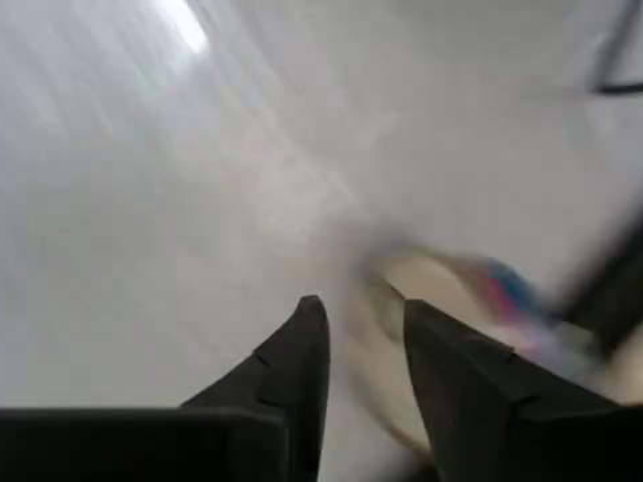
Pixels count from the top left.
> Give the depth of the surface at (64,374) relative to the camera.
The distance between the lens and the surface at (64,374) is 17.2 cm.
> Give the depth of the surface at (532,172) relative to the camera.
The distance between the lens and the surface at (532,172) is 25.8 cm.
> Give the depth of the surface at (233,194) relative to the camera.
The distance between the lens and the surface at (233,194) is 18.5 cm.
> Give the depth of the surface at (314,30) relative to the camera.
The distance between the lens and the surface at (314,30) is 18.5 cm.
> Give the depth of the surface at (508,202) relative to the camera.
The distance between the lens and the surface at (508,202) is 25.5 cm.
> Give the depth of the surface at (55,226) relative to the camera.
The distance between the lens and the surface at (55,226) is 16.0 cm.
